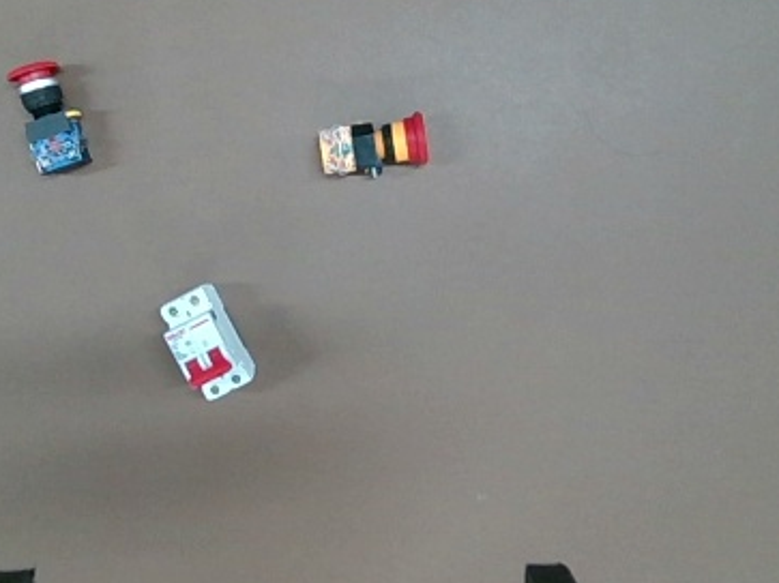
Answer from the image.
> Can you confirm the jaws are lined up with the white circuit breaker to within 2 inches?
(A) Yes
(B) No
B
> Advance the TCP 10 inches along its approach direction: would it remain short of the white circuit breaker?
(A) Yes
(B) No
A
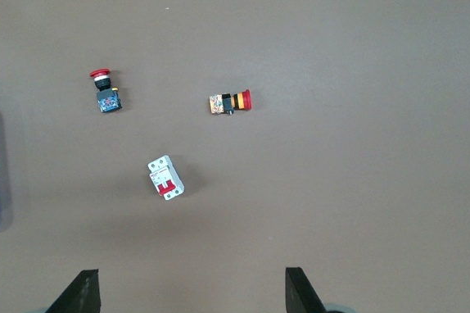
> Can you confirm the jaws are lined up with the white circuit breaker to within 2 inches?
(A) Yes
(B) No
B
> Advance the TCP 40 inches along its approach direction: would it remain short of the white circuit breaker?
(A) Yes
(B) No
B
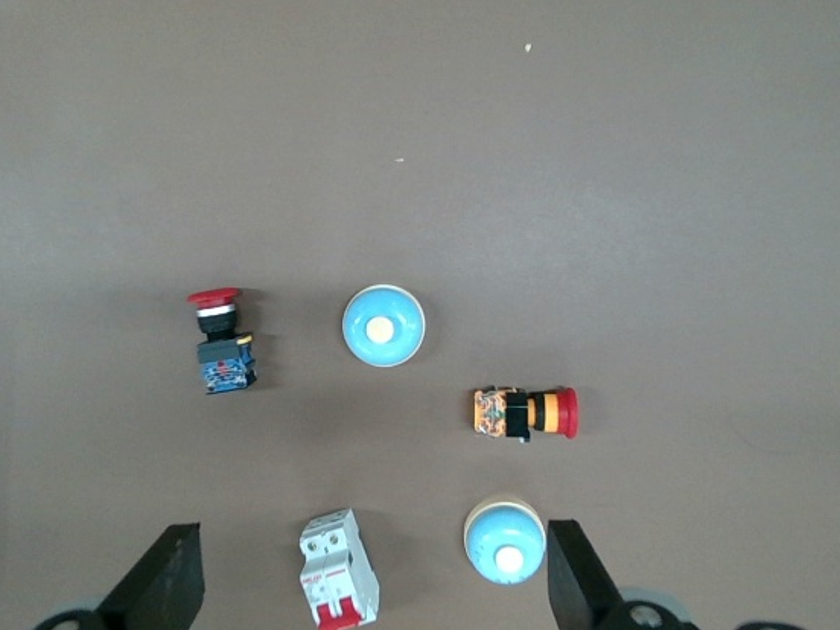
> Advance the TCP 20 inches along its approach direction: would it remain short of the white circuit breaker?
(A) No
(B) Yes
A
